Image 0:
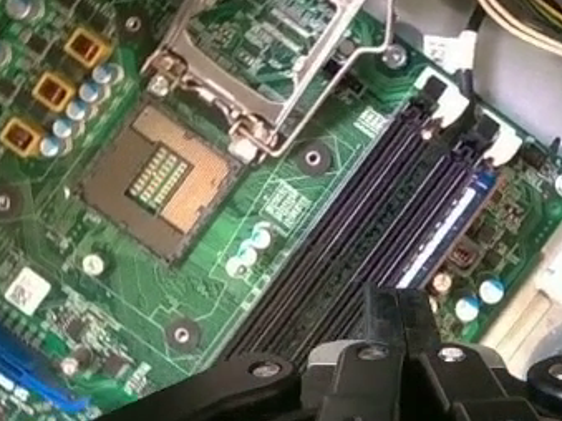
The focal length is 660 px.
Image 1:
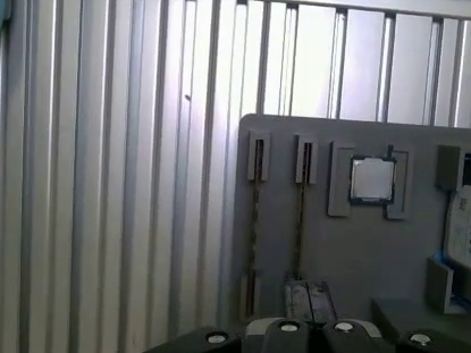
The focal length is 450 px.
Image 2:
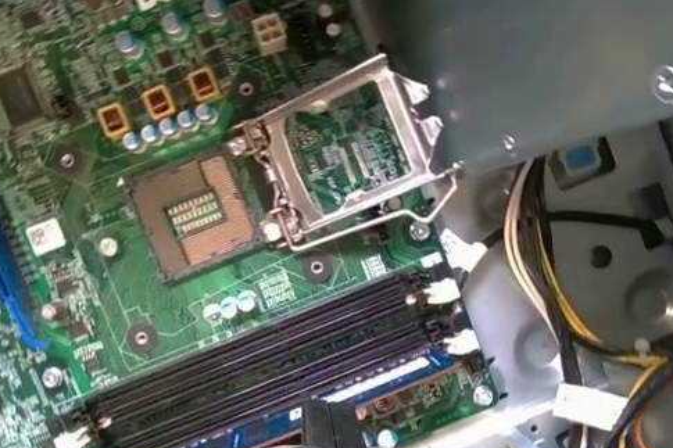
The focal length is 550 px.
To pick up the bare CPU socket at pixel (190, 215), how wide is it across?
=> 3.9 cm.
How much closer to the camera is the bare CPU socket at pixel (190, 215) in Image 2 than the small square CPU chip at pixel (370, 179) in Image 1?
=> 13.2 cm.
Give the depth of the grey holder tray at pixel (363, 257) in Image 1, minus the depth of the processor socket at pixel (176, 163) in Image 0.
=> 14.5 cm.
